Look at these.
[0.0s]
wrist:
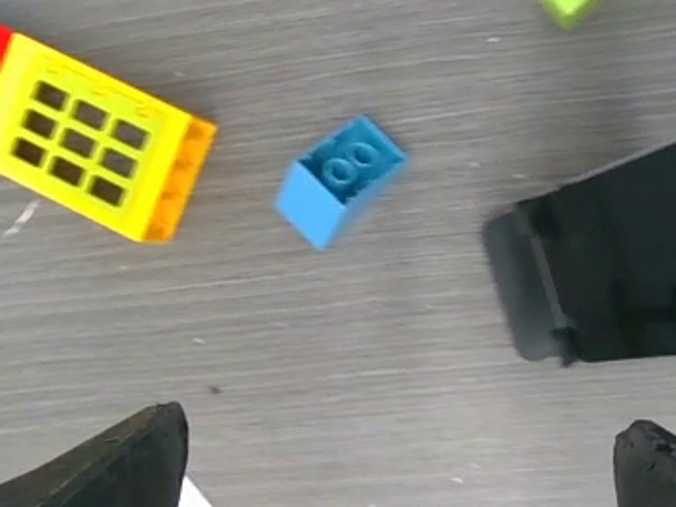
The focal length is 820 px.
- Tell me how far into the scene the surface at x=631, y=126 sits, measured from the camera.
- 0.374 metres
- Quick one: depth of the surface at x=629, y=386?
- 0.373 metres
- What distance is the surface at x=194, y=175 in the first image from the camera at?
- 0.420 metres
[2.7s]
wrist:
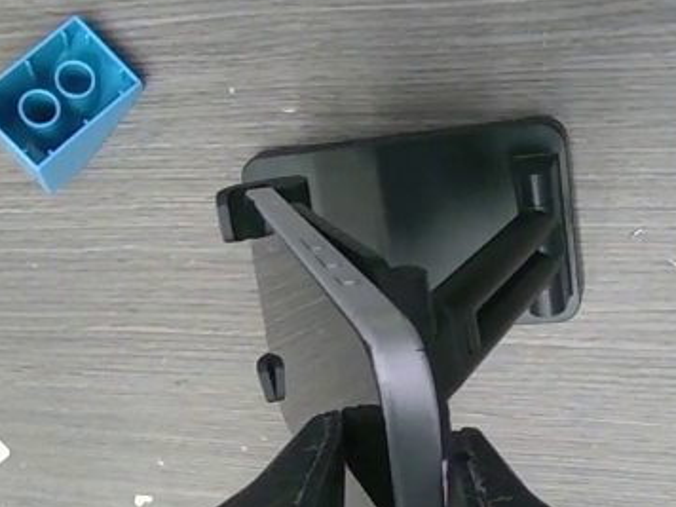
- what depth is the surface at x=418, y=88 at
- 0.276 metres
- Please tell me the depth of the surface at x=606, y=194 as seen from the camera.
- 0.268 metres
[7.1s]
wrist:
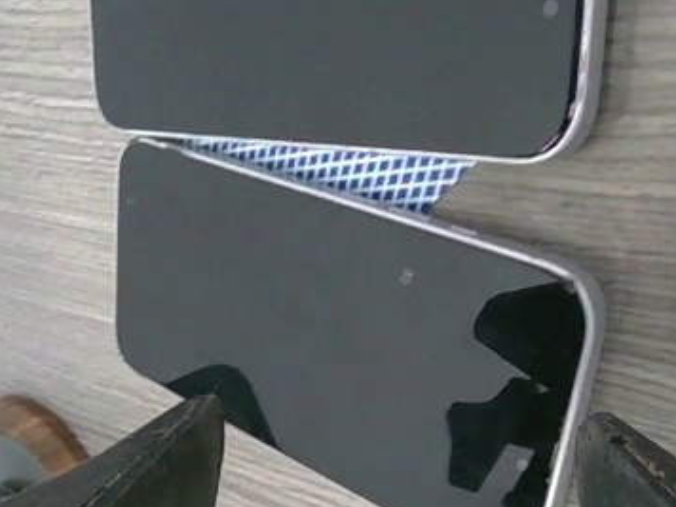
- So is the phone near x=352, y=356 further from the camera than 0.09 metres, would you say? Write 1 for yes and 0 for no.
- 1
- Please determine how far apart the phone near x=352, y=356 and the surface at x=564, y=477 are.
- 0.058 metres
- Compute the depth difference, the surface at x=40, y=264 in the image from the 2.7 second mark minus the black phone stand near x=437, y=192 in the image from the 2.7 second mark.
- 0.078 metres
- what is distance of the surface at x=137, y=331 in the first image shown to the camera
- 0.431 metres
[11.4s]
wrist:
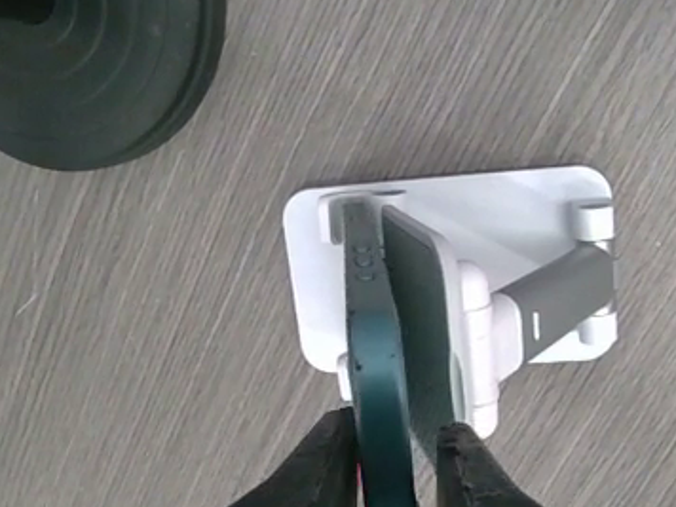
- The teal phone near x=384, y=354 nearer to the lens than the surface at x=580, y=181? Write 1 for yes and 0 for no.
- 1
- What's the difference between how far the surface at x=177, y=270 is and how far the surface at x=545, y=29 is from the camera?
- 0.048 metres
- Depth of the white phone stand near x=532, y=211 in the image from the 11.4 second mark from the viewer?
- 0.266 metres
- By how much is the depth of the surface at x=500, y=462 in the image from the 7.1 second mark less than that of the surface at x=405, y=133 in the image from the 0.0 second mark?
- 0.228 metres
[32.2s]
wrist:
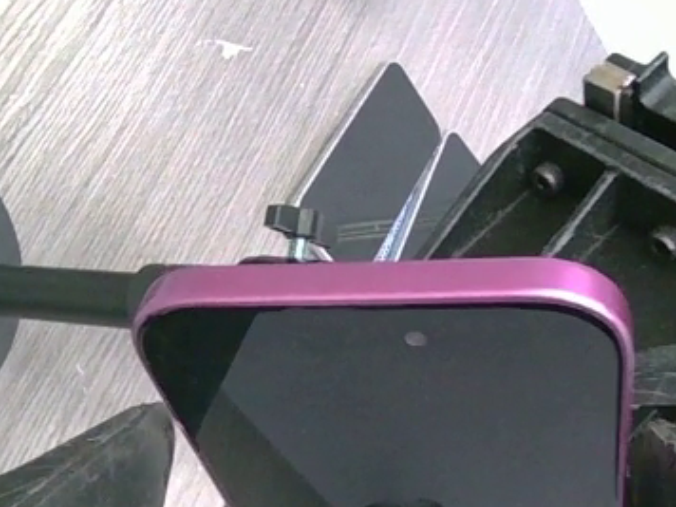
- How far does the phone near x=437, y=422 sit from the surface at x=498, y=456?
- 0.012 metres
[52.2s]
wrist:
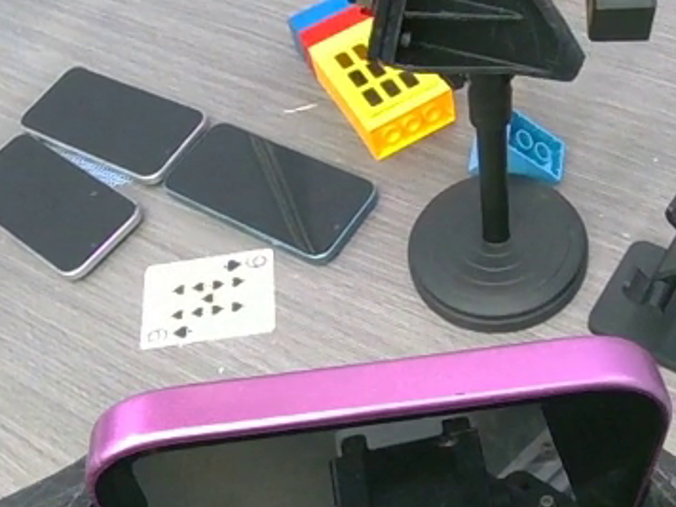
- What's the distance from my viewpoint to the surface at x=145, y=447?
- 0.095 metres
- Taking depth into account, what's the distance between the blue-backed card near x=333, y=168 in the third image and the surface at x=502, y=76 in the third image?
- 0.053 metres
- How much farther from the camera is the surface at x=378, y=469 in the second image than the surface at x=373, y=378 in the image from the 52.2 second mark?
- 0.031 metres
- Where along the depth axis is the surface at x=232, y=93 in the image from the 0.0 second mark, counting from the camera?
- 0.418 metres
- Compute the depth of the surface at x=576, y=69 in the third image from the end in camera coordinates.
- 0.263 metres
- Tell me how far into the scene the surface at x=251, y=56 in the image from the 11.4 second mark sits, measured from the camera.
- 0.287 metres
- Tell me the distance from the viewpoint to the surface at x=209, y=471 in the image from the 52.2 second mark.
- 0.099 metres
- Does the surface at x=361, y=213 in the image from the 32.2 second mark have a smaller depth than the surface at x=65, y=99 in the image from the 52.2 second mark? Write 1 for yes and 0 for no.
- 1
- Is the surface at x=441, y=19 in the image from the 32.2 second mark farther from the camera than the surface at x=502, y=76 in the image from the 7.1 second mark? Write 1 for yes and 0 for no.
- 1
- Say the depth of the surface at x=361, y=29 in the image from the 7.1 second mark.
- 0.178 metres
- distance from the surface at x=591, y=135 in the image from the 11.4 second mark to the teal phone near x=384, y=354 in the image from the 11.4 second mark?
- 0.173 metres
